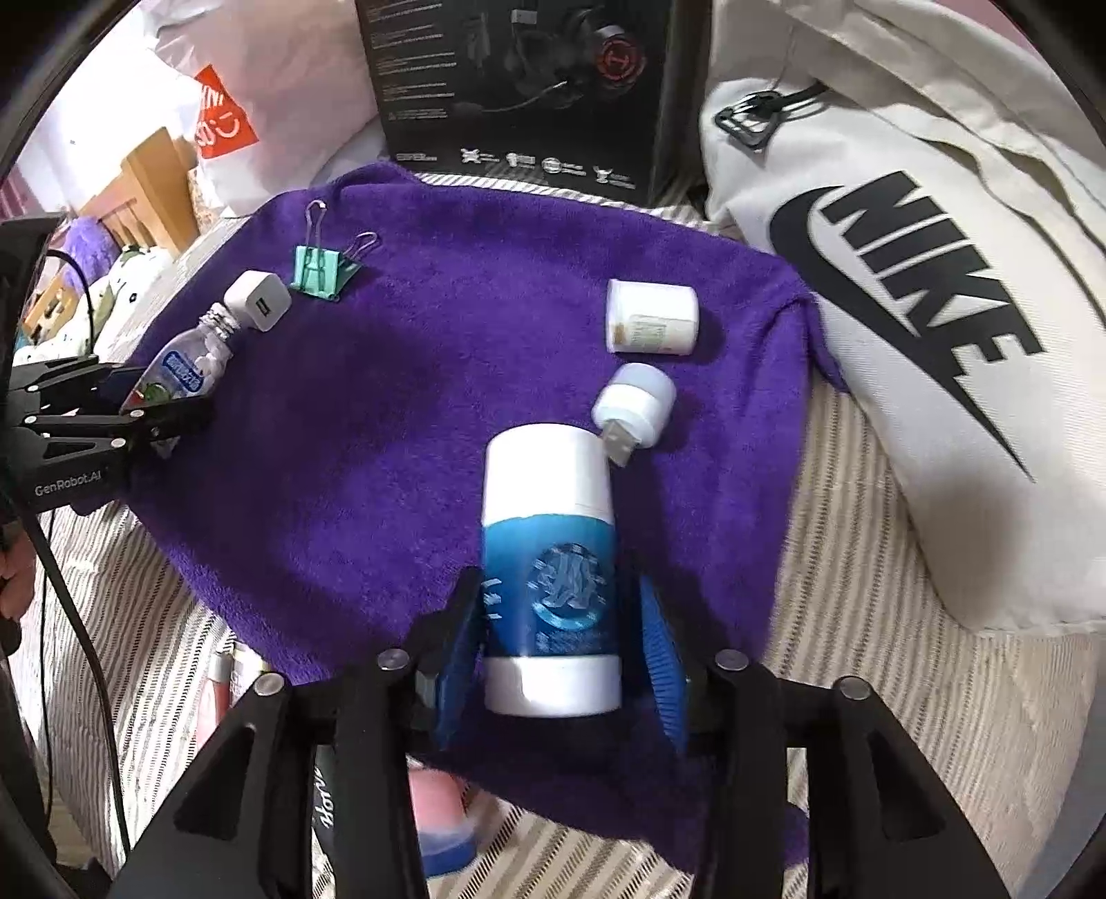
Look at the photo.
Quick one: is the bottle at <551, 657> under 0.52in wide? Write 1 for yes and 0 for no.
0

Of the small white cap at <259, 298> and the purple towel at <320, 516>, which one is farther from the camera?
Looks like the small white cap.

